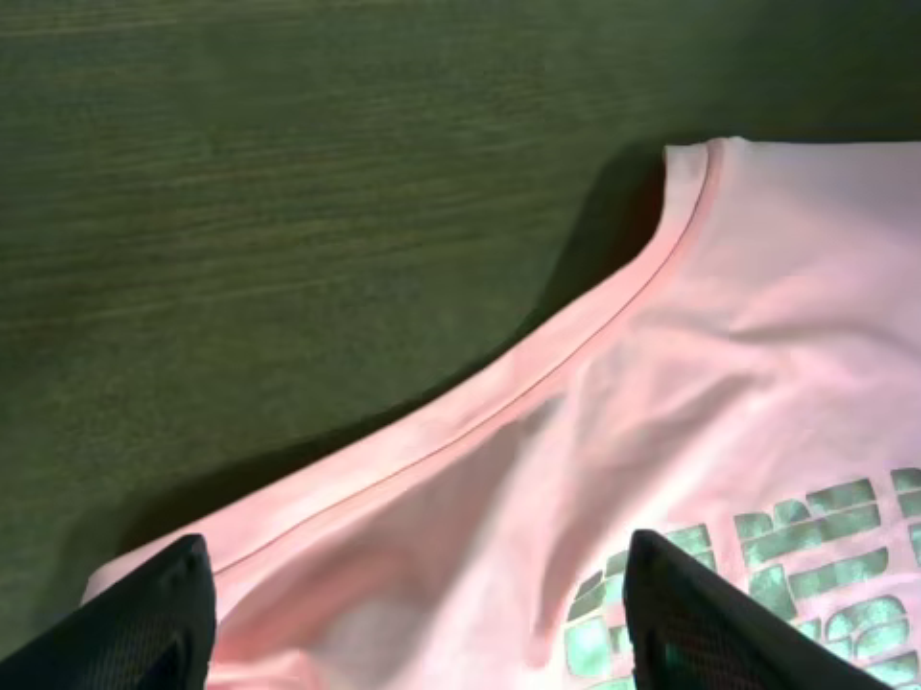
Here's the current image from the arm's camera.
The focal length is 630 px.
**Please say distance from gripper finger tip until the cloth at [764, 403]. (in cm) Digits only.**
20.4

